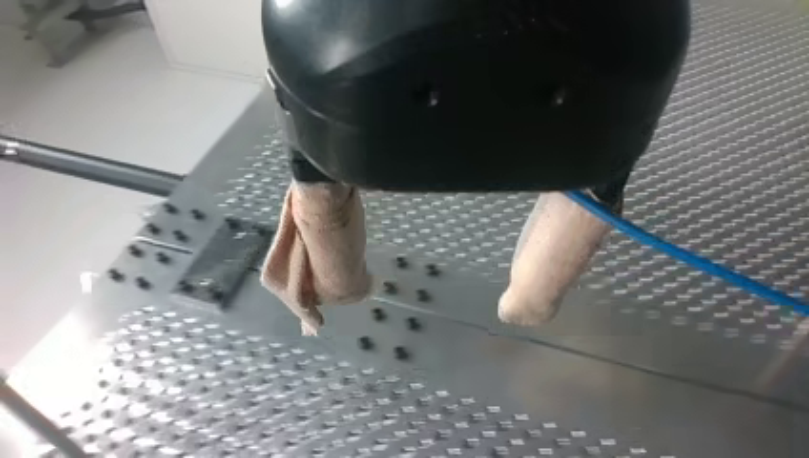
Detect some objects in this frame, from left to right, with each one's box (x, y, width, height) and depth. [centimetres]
1. metal pole: [0, 135, 183, 62], 67.8 cm
2. white cabinet: [147, 0, 120, 80], 182.4 cm

